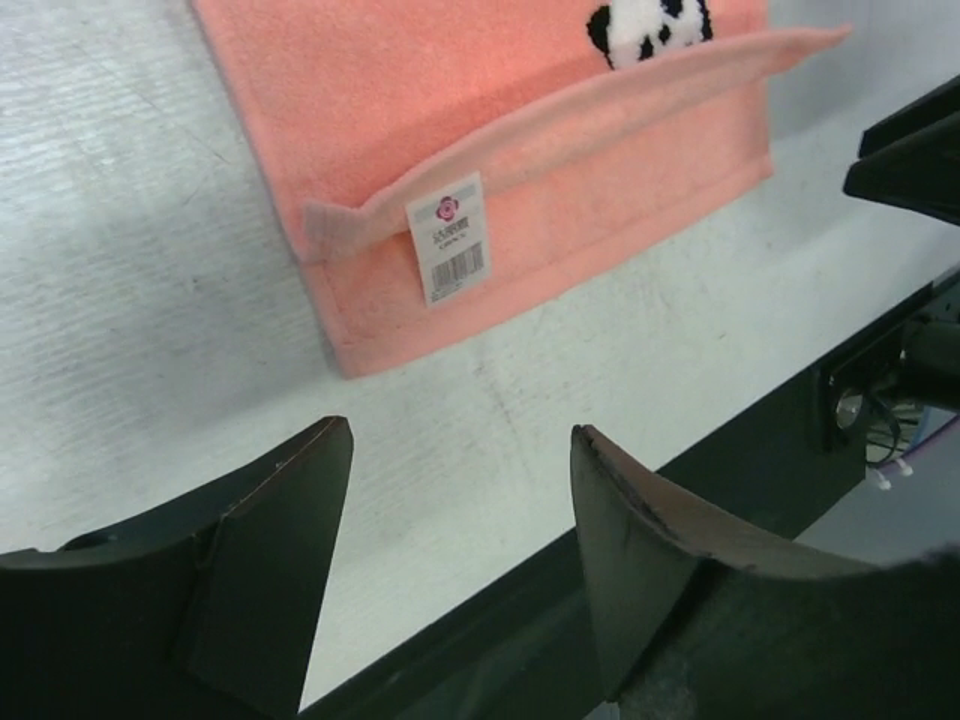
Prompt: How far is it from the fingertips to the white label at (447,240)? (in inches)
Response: 3.9

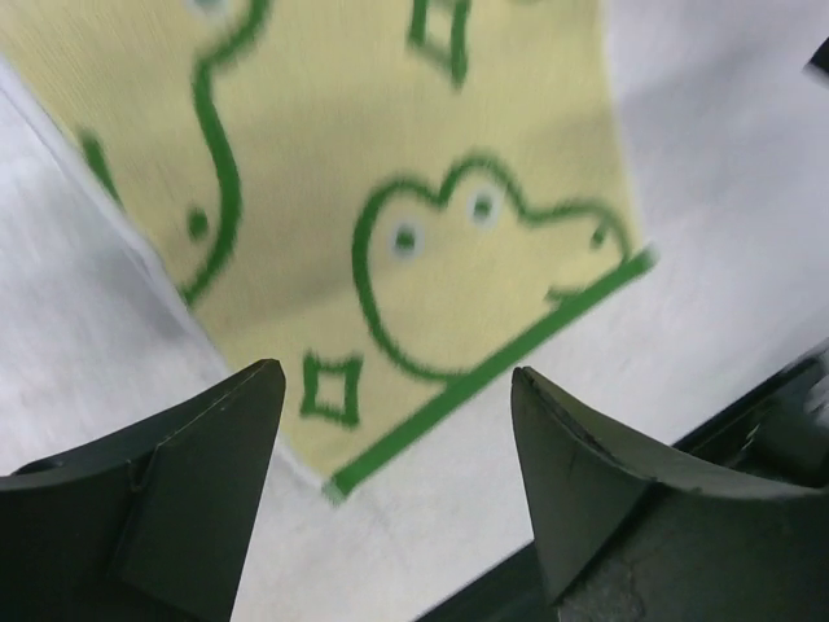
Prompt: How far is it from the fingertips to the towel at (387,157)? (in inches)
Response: 4.8

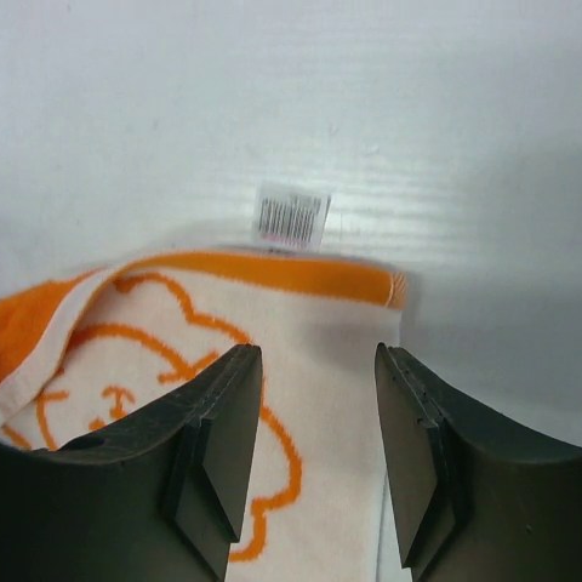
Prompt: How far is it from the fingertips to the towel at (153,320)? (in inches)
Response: 3.9

